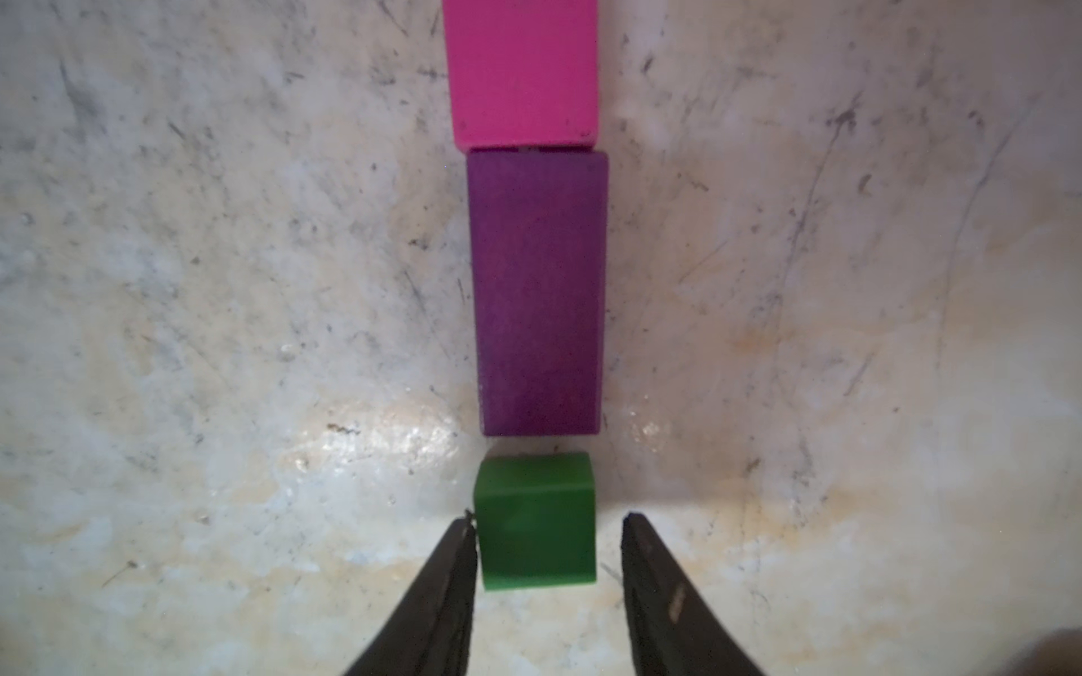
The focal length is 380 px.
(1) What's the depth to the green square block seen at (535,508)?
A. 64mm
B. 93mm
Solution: B
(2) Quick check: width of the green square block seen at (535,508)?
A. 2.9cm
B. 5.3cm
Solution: A
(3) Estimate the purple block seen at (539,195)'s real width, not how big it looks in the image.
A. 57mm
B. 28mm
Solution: B
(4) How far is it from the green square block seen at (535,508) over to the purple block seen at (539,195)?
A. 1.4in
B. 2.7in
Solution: B
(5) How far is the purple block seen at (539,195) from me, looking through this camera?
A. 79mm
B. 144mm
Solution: A
